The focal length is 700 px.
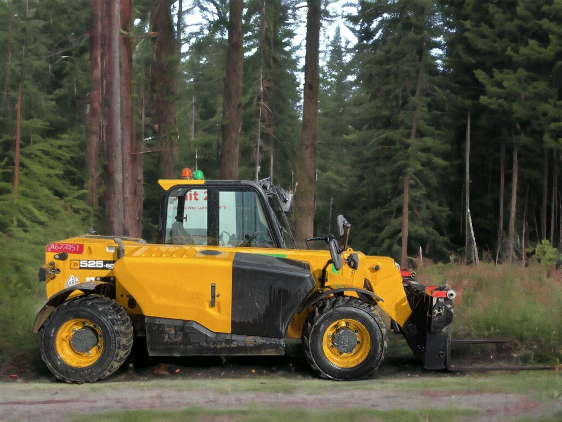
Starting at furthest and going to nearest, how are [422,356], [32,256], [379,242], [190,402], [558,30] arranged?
[379,242] > [558,30] > [32,256] > [422,356] > [190,402]

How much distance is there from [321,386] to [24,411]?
2.97 meters

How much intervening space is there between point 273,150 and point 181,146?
7.70 metres

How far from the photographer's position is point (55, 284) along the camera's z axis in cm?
827

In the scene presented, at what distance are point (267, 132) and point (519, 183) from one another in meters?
12.8

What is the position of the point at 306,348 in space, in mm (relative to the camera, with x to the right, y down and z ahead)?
(289, 1530, 7777)

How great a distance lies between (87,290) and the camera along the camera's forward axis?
8148 mm

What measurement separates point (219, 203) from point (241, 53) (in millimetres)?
14600

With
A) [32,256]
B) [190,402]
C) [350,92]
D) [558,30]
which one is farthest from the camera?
[350,92]

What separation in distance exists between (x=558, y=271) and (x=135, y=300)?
11.2 meters

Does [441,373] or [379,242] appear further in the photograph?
[379,242]

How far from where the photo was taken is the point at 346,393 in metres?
7.02

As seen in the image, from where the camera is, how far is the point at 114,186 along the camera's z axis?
1562 cm

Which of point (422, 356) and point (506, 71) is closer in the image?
point (422, 356)

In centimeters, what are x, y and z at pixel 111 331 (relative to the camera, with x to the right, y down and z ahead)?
(-186, 132, 767)

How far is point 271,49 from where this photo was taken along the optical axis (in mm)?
33156

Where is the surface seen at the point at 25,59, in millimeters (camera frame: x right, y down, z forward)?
(-8010, -4731, 21812)

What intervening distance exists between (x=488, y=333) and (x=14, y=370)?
20.4 ft

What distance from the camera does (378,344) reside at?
7.72 m

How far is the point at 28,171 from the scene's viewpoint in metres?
17.4

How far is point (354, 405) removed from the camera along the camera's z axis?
21.3ft

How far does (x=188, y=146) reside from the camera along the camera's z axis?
3591cm
